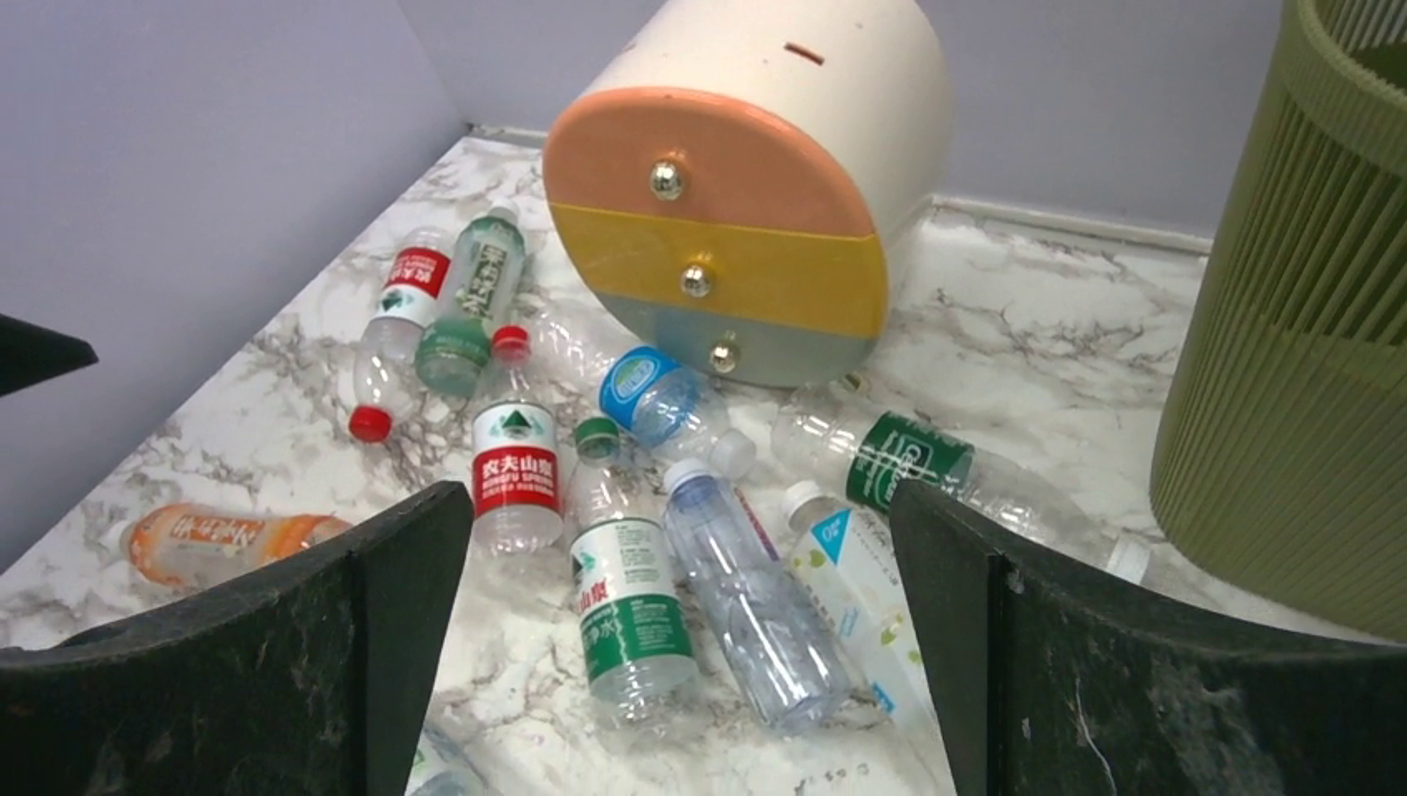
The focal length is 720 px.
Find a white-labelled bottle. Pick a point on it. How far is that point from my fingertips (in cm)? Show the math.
Where the fingertips would meet: pixel (675, 491), depth: about 14.9 cm
White-labelled bottle: pixel (515, 427), depth: about 51.8 cm
Ahead = object depth - fingertip depth = 51.8 - 14.9 = 36.9 cm
Right of the fingertips: about -13.3 cm
Down from the fingertips: about -0.1 cm
Total distance = sqrt(ahead^2 + right^2 + down^2) = sqrt(36.9^2 + (-13.3)^2 + (-0.1)^2) = 39.2 cm
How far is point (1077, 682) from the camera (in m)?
0.075
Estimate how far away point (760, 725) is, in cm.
41.9
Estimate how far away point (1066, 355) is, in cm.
51.6
